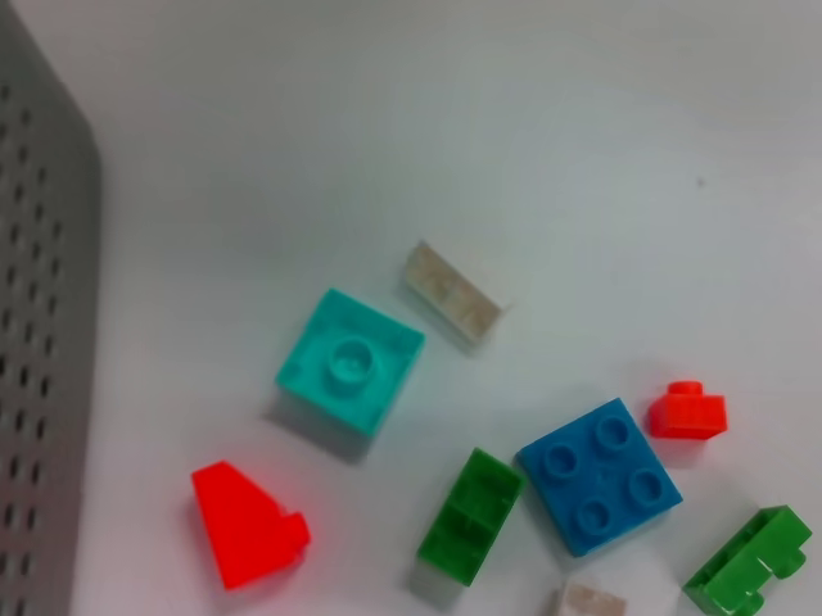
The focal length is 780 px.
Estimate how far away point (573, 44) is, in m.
0.256
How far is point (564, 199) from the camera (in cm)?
24.1
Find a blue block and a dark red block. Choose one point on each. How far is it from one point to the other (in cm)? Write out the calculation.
Blue block: at (595, 471), depth ≈ 20.6 cm
Dark red block: at (254, 539), depth ≈ 20.0 cm
Difference in the image plane ≈ 8.9 cm
Depth difference = 20.6 - 20.0 = 0.6 cm
Total distance = √(difference in the image plane² + depth difference²) = √(8.9² + 0.6²) = 8.9 cm
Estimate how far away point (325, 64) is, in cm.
25.5
